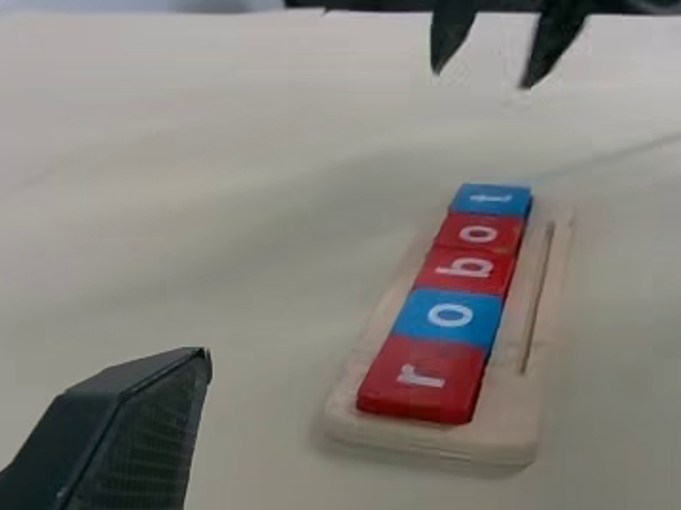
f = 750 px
How much distance separates the camera from the tray at pixel 515,427?
Options: 77.3 centimetres | 147.3 centimetres | 40.6 centimetres | 21.3 centimetres

21.3 centimetres

Quick one: depth of pixel 573,349?
Options: 11.6 centimetres | 25.3 centimetres | 120.0 centimetres | 55.1 centimetres

25.3 centimetres

distance from camera to pixel 332,416?
Options: 12.7 centimetres | 7.1 centimetres | 22.9 centimetres

22.9 centimetres

